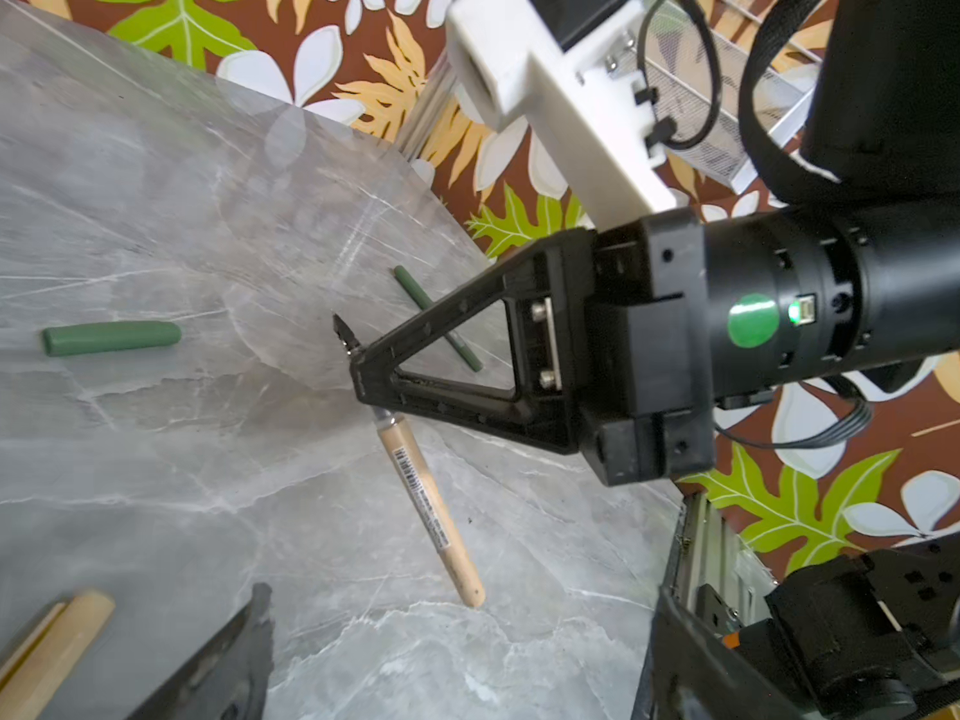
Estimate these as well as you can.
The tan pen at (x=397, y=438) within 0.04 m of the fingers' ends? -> No.
